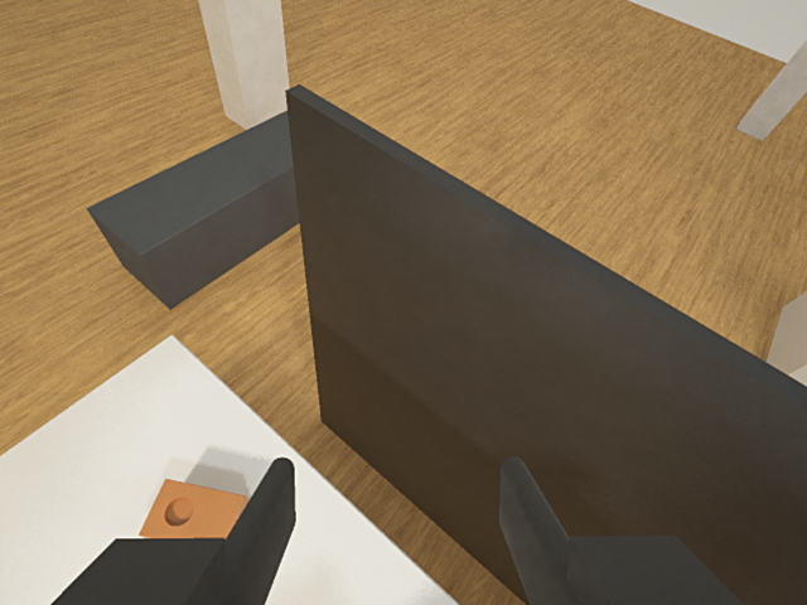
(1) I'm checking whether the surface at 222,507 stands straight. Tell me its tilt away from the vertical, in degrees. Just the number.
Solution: 90
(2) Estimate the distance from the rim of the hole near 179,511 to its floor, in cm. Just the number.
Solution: 0.7
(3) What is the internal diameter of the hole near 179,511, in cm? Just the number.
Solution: 2.3
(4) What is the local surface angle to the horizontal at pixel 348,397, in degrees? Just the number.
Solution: 90
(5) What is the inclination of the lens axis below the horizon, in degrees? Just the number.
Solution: 54
